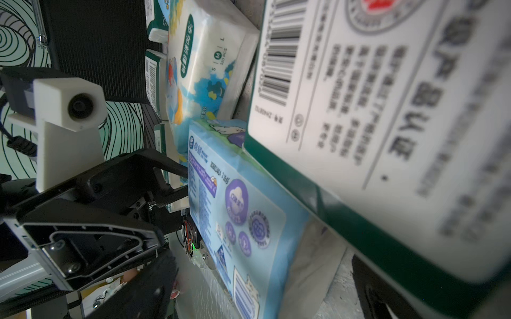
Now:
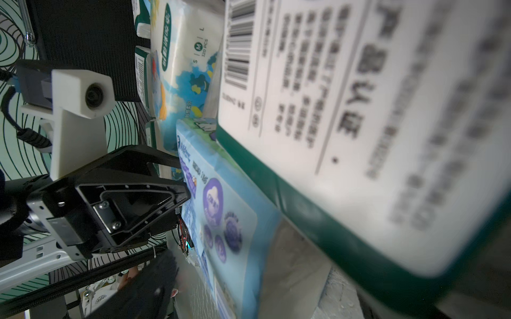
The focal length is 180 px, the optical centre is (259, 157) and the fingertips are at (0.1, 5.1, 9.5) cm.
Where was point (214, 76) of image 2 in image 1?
[230, 83]
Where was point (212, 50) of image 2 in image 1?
[230, 59]
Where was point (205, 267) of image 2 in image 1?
[222, 261]
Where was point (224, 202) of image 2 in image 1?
[249, 202]
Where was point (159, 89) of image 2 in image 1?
[175, 94]
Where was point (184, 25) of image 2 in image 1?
[206, 35]
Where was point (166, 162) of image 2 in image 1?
[174, 171]
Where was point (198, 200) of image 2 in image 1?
[219, 199]
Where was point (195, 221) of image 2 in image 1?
[209, 220]
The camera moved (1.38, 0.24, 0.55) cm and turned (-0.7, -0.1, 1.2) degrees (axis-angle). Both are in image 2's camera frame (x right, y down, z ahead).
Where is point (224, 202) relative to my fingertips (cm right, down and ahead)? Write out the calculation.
Same point in image 1: (249, 202)
Lens distortion: small
Corrected for the turn = (249, 202) rotated by (0.7, 0.1, -1.2) degrees = (250, 200)
Shift in x = 250 - 224 = 26 px
Pixels from centre = 250 - 259 = -9 px
Depth = (focal length * move right - pixels from centre * move ahead) / shift = (180 * 1.38 - (-9) * 0.55) / 26 = (248.4 - (-4.95)) / 26 = 253.35 / 26 = 9.7 cm
Right of the camera = (x - centre x) * depth / focal length = (224 - 259) * 9.7 / 180 = -1.9 cm
Down from the camera = (y - centre y) * depth / focal length = (202 - 157) * 9.7 / 180 = 2.4 cm
From the fingertips = (right, down, depth) - fingertips = (-1.9, 2.4, 9.7) - (0.1, 5.1, 9.5) = (-2.0, -2.7, 0.2) cm
Is that point where the fingertips would close? no
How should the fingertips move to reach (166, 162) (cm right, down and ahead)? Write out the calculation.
Same point in image 1: (174, 171)
Lens distortion: small
Corrected for the turn = (174, 171) rotated by (0.7, 0.1, -1.2) degrees = (175, 171)
Shift in x = 175 - 166 = 9 px, too small to triangulate
Depth by eye ≈ 17.0 cm
Right of the camera = (x - centre x) * depth / focal length = (166 - 259) * 17.0 / 180 = -8.8 cm
Down from the camera = (y - centre y) * depth / focal length = (162 - 157) * 17.0 / 180 = 0.5 cm
From the fingertips = (right, down, depth) - fingertips = (-8.8, 0.5, 17.0) - (0.1, 5.1, 9.5) = (-8.9, -4.6, 7.5) cm
Is that point where the fingertips would close? no
